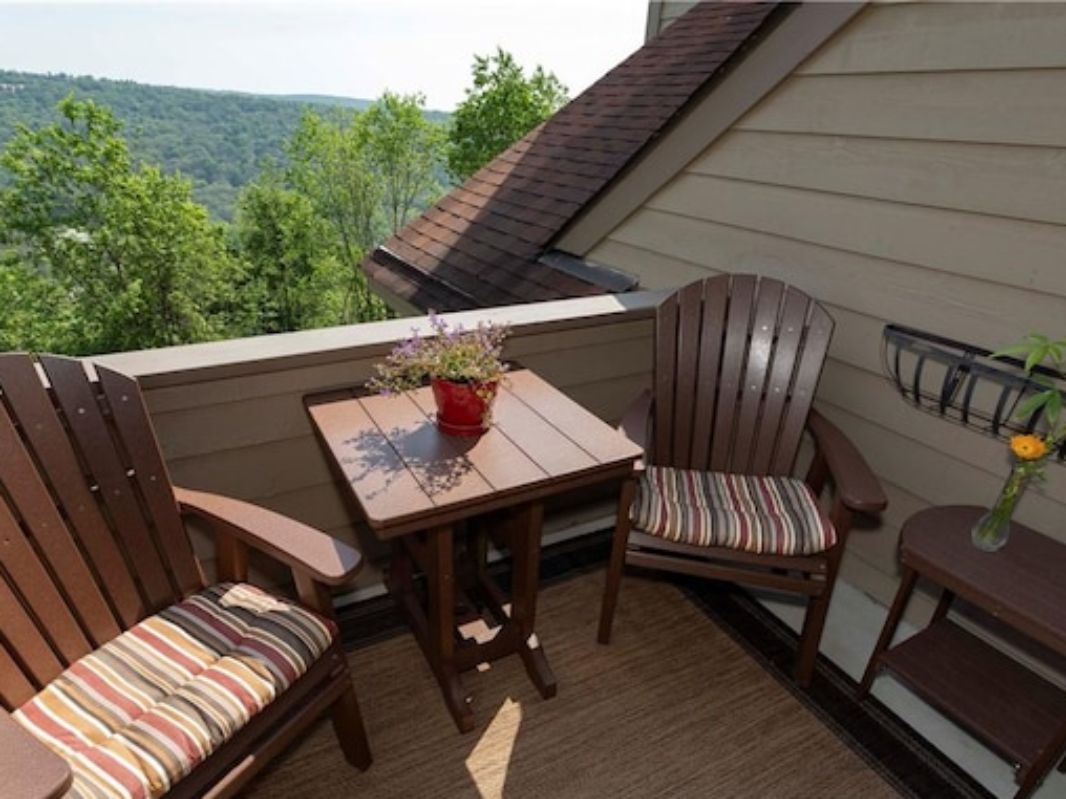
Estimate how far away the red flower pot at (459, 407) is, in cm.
157.0
